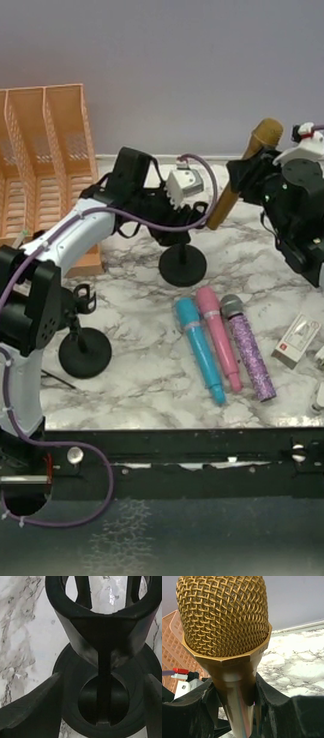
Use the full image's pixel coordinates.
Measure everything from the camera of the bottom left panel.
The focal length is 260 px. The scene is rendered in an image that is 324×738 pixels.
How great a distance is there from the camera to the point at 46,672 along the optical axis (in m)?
0.28

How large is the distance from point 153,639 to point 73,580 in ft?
0.35

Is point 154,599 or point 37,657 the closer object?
point 154,599

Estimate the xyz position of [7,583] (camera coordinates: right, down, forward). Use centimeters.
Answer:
(-7.7, -7.8, 28.4)

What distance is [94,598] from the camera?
277mm

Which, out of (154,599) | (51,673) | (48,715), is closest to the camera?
(154,599)

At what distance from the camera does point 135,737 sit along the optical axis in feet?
0.87

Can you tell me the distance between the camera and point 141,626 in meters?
0.10

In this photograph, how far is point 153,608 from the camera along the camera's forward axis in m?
0.09

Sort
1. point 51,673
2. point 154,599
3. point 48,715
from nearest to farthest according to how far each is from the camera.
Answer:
point 154,599 → point 48,715 → point 51,673

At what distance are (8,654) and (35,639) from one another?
0.101ft

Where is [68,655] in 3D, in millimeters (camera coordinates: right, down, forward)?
(-11, -1, 263)

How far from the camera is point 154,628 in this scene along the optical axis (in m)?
0.27

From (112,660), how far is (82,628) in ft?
0.07

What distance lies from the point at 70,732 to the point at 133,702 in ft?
0.23

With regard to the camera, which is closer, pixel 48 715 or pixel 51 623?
pixel 48 715

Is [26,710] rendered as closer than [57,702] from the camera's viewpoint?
Yes

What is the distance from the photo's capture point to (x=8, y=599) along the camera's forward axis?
0.927ft

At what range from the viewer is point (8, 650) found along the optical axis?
0.914 ft

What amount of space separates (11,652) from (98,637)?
195mm

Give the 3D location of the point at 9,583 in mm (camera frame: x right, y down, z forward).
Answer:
(-75, -78, 284)

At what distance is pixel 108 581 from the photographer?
278 mm

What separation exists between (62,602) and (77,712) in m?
0.18
